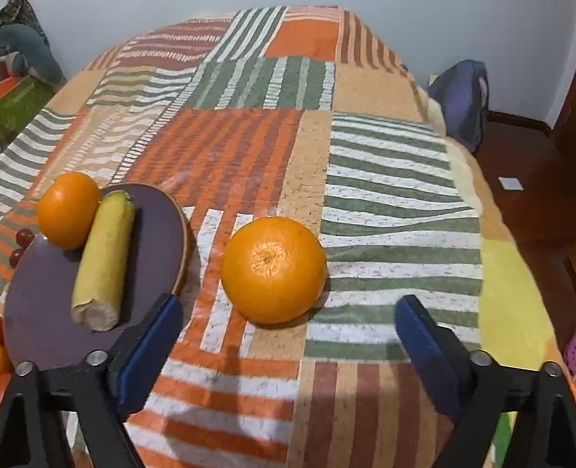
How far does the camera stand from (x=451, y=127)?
1.061m

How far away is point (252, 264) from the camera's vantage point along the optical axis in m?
0.156

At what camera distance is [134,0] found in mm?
834

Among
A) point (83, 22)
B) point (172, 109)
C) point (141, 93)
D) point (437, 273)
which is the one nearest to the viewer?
point (437, 273)

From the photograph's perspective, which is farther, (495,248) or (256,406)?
(495,248)

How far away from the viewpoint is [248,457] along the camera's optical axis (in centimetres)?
11.7

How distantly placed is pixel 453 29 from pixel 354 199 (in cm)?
138.6

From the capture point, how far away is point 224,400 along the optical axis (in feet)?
0.456

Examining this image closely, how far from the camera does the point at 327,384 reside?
0.141 m

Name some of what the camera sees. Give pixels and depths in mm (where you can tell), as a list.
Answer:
- bag [463,101]: 982 mm
- bed [389,147]: 265 mm
- loose orange [273,269]: 152 mm
- dark purple plate [38,301]

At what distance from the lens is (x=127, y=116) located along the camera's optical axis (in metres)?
0.351

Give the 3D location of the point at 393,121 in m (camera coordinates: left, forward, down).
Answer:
(-0.124, 0.305, -0.132)

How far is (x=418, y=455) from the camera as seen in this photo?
109 mm

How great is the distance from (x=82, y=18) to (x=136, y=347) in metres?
1.629

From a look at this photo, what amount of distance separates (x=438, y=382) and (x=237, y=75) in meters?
0.423

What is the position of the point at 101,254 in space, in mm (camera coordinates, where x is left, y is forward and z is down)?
(124, 164, 15)

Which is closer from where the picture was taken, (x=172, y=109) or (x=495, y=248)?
(x=495, y=248)

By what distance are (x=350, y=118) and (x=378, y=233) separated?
0.527 ft
